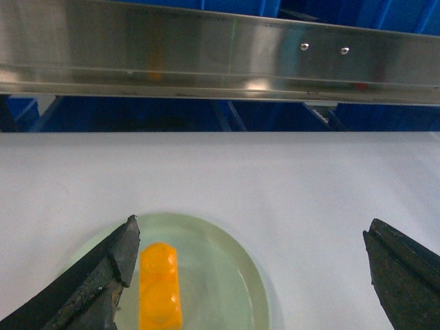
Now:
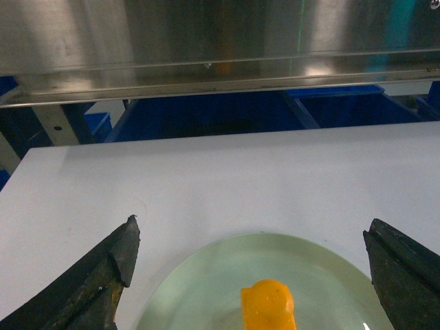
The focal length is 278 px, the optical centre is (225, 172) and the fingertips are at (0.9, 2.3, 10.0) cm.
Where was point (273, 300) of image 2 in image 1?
[159, 255]
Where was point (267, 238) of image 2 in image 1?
[168, 217]
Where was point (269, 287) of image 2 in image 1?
[158, 247]
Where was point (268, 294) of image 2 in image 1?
[156, 251]
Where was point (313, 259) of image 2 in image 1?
[204, 233]
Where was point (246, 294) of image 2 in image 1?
[142, 253]
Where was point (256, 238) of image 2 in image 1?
[159, 217]
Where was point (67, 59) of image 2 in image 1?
out of view
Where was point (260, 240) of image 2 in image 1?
[163, 219]
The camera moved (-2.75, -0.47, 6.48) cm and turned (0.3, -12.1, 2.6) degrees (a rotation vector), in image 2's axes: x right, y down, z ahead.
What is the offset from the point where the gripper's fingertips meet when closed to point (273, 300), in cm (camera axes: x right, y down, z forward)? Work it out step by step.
In image 1: (159, 255)
Lens distortion: small
Corrected for the turn = (159, 255) rotated by (-0.3, 12.1, -2.6) degrees = (223, 256)
Disparity in x = 223 - 273 = -50 px
Pixels from centre = 223 - 225 = -2 px
Depth = (focal length * move right - pixels from centre * move ahead) / disparity = (278 * (-2.75) - (-2) * 6.48) / (-50) = (-764.5 - (-12.96)) / (-50) = -751.54 / (-50) = 15.0 cm
Right of the camera = (x - centre x) * depth / focal length = (273 - 225) * 15.0 / 278 = 2.6 cm
Down from the camera = (y - centre y) * depth / focal length = (300 - 172) * 15.0 / 278 = 6.9 cm
Offset = (right, down, depth) - fingertips = (2.6, 6.9, 15.0) - (0.9, 2.3, 10.0) = (1.7, 4.6, 5.0) cm
Between the fingers? no
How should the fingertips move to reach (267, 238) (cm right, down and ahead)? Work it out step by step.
In image 1: (168, 217)
Lens distortion: small
Corrected for the turn = (168, 217) rotated by (-0.3, 12.1, -2.6) degrees = (230, 219)
Disparity in x = 230 - 267 = -37 px
Pixels from centre = 230 - 225 = 5 px
Depth = (focal length * move right - pixels from centre * move ahead) / disparity = (278 * (-2.75) - 5 * 6.48) / (-37) = (-764.5 - 32.4) / (-37) = -796.9 / (-37) = 21.5 cm
Right of the camera = (x - centre x) * depth / focal length = (267 - 225) * 21.5 / 278 = 3.2 cm
Down from the camera = (y - centre y) * depth / focal length = (238 - 172) * 21.5 / 278 = 5.1 cm
Offset = (right, down, depth) - fingertips = (3.2, 5.1, 21.5) - (0.9, 2.3, 10.0) = (2.3, 2.8, 11.5) cm
Between the fingers? no
